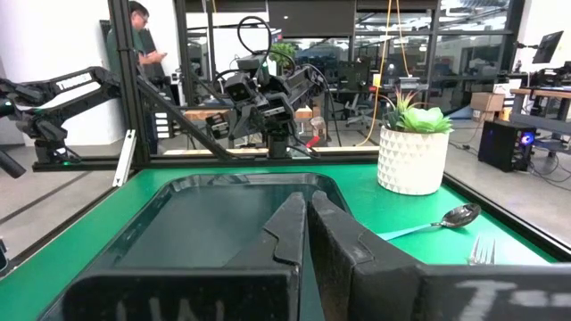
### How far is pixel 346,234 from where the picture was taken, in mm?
Maybe 72 mm.

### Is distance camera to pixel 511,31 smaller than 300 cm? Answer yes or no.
No.

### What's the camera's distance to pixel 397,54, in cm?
About 472.3 cm from the camera.

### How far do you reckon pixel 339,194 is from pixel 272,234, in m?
0.500 m

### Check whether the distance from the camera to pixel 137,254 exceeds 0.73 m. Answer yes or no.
No.

